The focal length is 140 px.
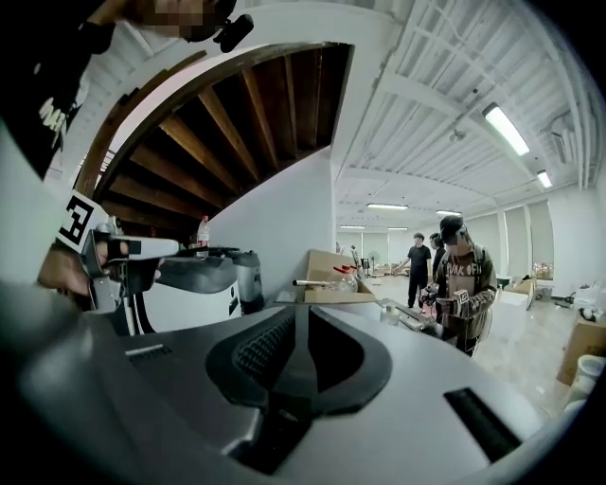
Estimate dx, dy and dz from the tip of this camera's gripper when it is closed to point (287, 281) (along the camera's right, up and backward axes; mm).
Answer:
(-195, -446, -1513)

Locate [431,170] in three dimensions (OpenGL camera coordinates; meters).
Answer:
(2.393, 1.307, -2.011)

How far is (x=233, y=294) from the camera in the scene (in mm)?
636

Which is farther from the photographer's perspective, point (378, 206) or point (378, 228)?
point (378, 228)

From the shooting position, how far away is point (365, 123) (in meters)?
1.12

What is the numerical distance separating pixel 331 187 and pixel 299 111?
3.103ft

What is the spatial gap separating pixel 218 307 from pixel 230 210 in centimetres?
139.5

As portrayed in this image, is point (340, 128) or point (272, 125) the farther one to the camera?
point (340, 128)

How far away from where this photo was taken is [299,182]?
1.69 metres

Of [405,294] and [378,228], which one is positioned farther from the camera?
[378,228]

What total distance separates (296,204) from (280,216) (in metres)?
0.24

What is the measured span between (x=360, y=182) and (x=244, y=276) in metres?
2.85

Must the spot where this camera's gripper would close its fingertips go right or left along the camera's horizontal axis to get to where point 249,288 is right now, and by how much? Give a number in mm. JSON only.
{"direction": "left", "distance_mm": 465}

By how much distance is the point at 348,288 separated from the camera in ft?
3.32

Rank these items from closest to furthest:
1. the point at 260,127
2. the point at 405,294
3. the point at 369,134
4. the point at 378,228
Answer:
the point at 260,127, the point at 369,134, the point at 405,294, the point at 378,228

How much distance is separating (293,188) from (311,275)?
1.03 metres

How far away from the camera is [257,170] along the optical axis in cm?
147.6

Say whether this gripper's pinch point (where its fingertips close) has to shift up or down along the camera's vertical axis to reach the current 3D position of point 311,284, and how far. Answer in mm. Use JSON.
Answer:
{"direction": "down", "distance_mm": 280}

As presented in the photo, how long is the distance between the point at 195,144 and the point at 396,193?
13.092ft

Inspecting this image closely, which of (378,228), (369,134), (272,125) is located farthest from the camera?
(378,228)

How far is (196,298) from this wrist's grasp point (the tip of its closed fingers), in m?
0.48

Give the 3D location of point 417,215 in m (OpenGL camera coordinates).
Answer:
(3.694, 0.776, -3.953)

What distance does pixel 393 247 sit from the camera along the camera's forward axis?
4814 millimetres

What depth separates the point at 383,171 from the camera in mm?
2366

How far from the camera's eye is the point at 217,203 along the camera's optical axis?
1.46 m

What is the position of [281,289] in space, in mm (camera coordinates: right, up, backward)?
(-270, -590, -1607)

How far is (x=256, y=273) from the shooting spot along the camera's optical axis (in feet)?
4.20
